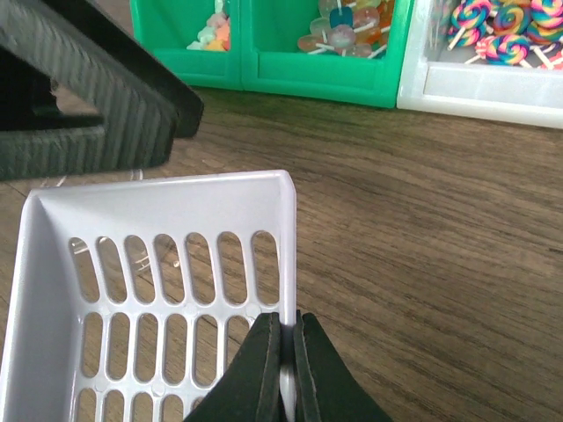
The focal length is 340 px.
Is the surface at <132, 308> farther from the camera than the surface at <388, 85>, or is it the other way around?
the surface at <388, 85>
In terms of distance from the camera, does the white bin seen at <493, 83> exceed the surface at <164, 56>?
no
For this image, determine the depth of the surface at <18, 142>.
roughly 79 millimeters
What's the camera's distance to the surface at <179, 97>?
roughly 118 millimeters
